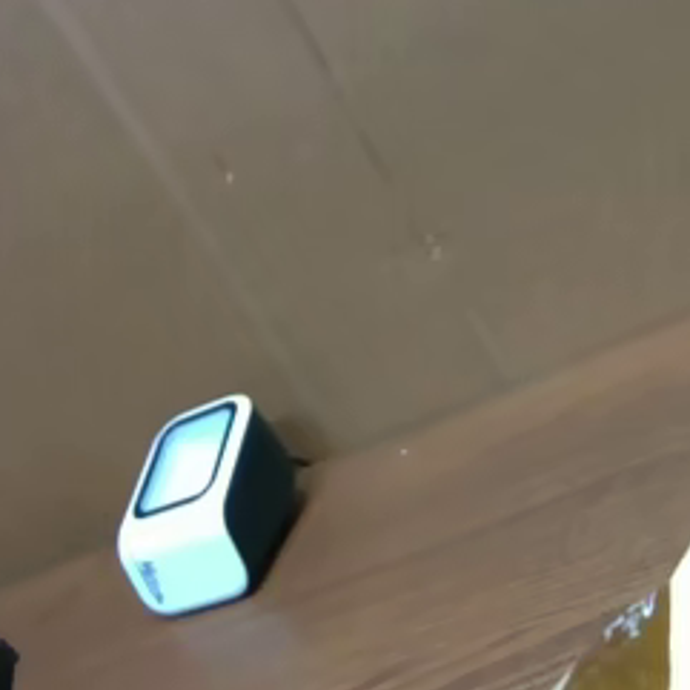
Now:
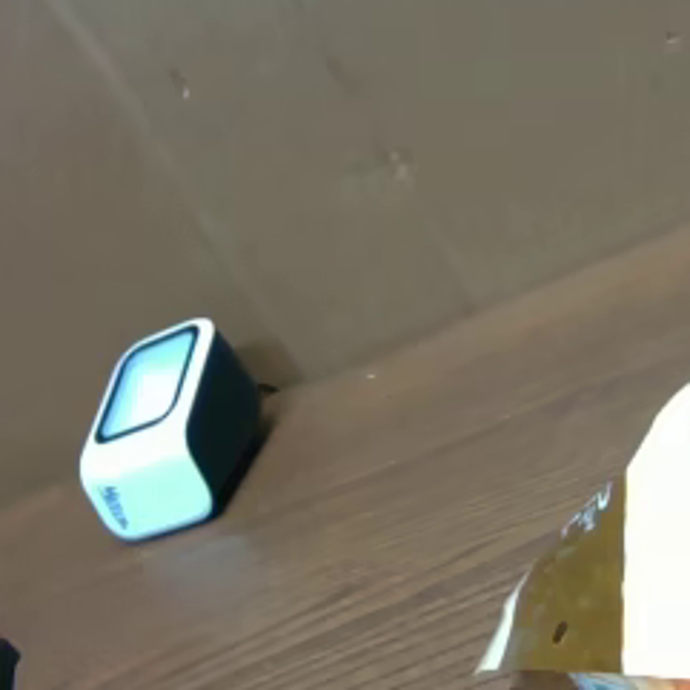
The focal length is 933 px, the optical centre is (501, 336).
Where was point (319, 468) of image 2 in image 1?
[353, 546]
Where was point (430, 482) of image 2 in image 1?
[466, 565]
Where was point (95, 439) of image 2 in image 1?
[134, 514]
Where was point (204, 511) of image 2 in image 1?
[240, 588]
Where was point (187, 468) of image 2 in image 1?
[224, 545]
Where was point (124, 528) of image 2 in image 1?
[160, 603]
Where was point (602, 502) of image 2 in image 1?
[646, 610]
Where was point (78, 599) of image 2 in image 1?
[114, 675]
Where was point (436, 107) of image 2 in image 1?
[471, 193]
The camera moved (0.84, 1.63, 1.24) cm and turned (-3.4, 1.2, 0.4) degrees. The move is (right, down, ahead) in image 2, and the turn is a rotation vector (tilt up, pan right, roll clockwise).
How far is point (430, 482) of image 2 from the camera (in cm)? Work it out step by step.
In image 1: (466, 565)
Lens distortion: small
With the camera's turn undone = (466, 565) rotated by (3.4, -1.2, -0.4) degrees = (448, 508)
Disparity in y = 508 - 482 = 26 px
Pixels from centre = 508 - 336 = 172 px
Depth = (focal length × move down - pixels from centre × move ahead) / disparity = (933 × 1.63 - 172 × 1.24) / 26 = (1520.79 - 213.28) / 26 = 1307.51 / 26 = 50.3 cm
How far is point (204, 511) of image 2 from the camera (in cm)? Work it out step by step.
In image 1: (240, 588)
Lens distortion: small
With the camera's turn undone = (240, 588) rotated by (3.4, -1.2, -0.4) degrees = (224, 533)
Disparity in y = 533 - 511 = 22 px
Pixels from centre = 533 - 336 = 197 px
Depth = (focal length × move down - pixels from centre × move ahead) / disparity = (933 × 1.63 - 197 × 1.24) / 22 = (1520.79 - 244.28) / 22 = 1276.51 / 22 = 58.0 cm
